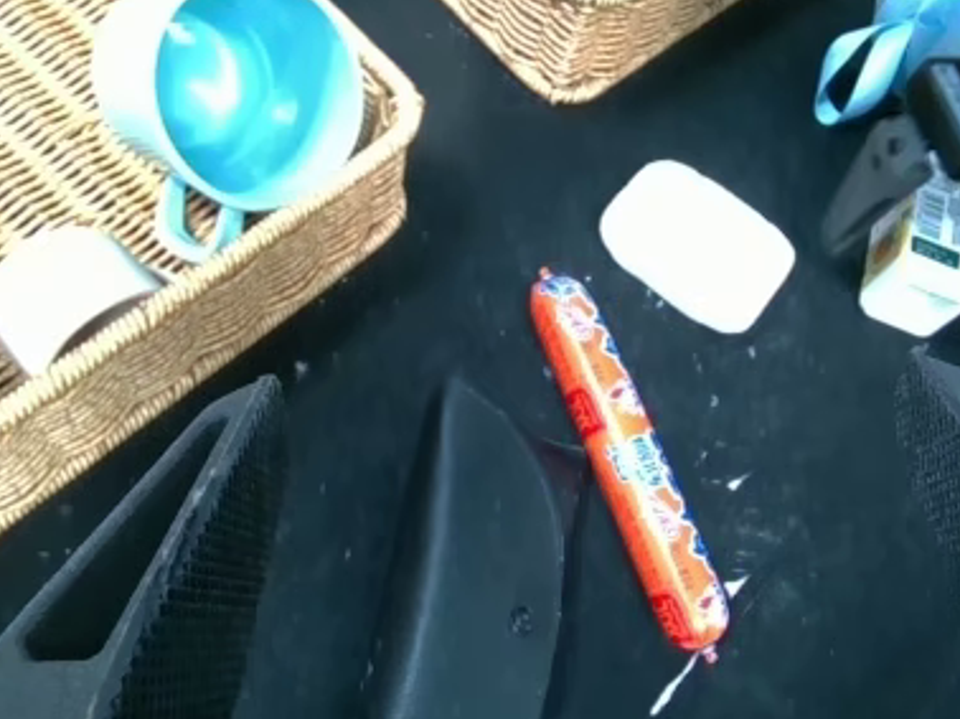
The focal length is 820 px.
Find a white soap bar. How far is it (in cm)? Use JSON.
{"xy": [689, 237], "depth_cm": 38.9}
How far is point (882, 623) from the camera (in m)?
0.35
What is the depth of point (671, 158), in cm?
41.8
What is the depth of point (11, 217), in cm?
33.3
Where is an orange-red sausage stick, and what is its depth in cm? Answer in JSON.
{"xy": [684, 590], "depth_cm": 31.0}
